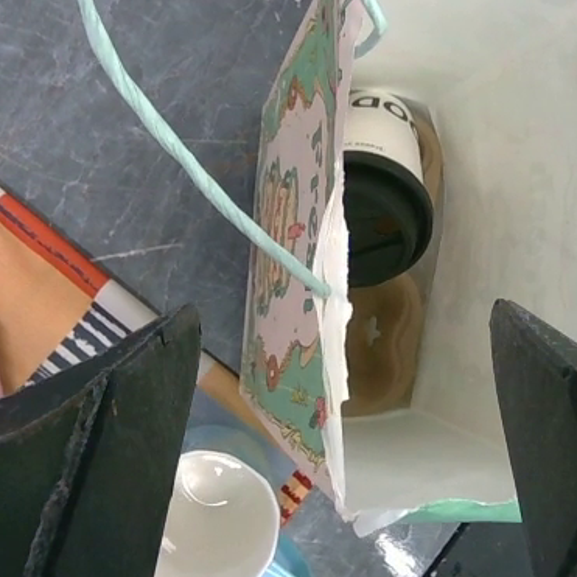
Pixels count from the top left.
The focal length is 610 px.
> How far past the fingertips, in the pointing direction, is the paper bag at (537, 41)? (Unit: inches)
7.1
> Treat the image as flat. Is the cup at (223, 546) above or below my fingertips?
below
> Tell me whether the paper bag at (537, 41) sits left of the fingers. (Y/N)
N
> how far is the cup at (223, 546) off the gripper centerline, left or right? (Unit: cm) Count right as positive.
-7.0
